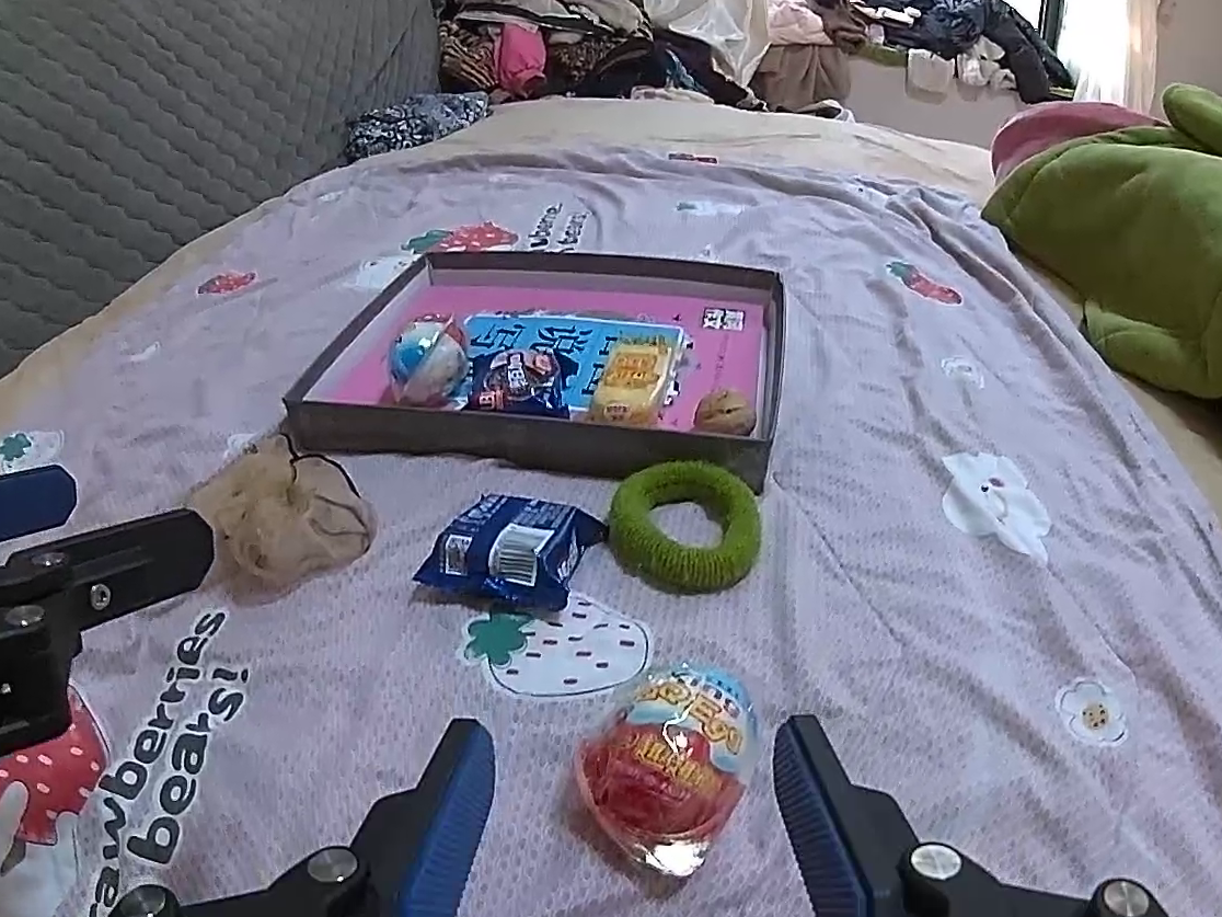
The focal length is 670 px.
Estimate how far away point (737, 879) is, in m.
0.199
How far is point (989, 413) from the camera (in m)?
0.404
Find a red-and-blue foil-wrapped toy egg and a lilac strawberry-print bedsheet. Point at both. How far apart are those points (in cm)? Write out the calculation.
Red-and-blue foil-wrapped toy egg: pixel (668, 768), depth ~ 18.9 cm
Lilac strawberry-print bedsheet: pixel (920, 671), depth ~ 26.0 cm
Difference in the image plane ~ 10.9 cm
Depth difference = 26.0 - 18.9 = 7.1 cm
Distance = sqrt(difference in the image plane**2 + depth difference**2) = sqrt(10.9**2 + 7.1**2) = 13.0 cm
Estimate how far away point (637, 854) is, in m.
0.193
